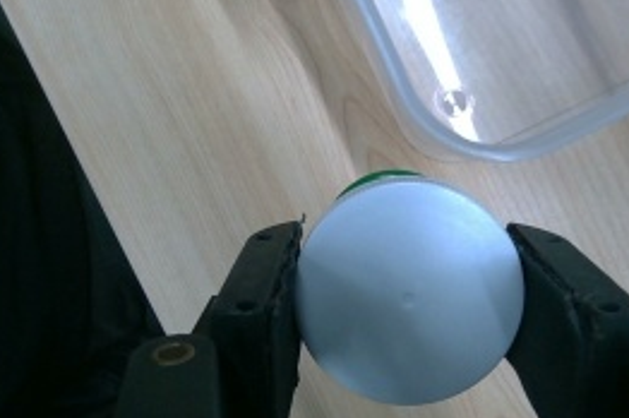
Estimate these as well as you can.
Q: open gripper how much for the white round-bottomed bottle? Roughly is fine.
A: Approximately 39 mm.
